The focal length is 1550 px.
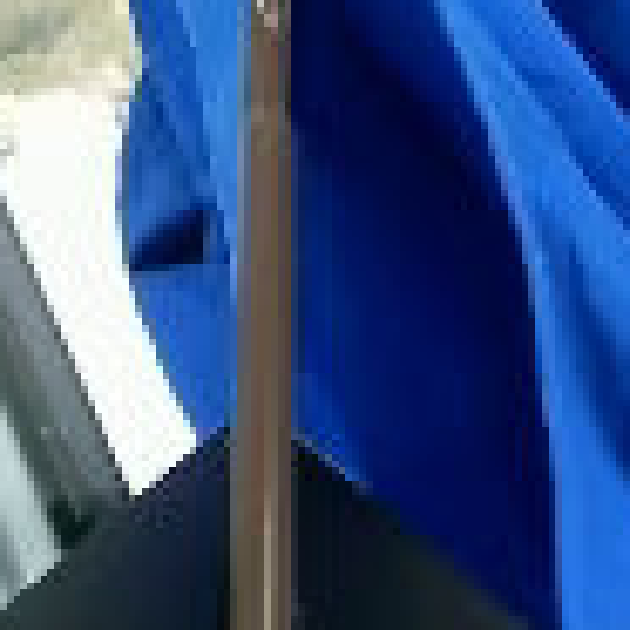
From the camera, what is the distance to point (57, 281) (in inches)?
23.36

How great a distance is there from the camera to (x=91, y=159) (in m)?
0.62

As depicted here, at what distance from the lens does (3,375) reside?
1.914 ft

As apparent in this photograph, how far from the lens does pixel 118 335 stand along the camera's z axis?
57.6cm

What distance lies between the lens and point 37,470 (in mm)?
559

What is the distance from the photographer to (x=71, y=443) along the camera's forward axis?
561mm

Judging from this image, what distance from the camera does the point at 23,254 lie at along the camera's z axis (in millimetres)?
611

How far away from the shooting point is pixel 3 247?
61.0 centimetres
